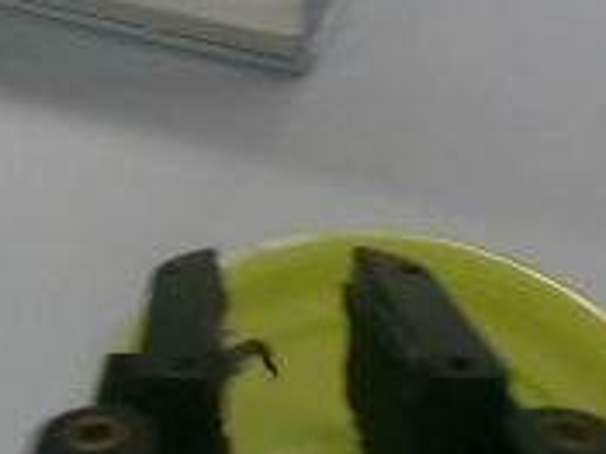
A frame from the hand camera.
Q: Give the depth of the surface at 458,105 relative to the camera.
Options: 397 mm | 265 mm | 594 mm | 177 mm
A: 265 mm
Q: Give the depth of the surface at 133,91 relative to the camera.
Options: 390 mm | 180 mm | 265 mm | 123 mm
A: 265 mm
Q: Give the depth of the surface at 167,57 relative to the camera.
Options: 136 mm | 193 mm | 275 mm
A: 275 mm
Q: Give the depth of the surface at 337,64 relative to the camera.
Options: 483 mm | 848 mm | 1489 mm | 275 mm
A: 275 mm
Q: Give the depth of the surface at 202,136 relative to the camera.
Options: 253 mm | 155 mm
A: 253 mm
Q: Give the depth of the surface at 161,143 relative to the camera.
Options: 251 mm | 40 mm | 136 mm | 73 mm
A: 251 mm
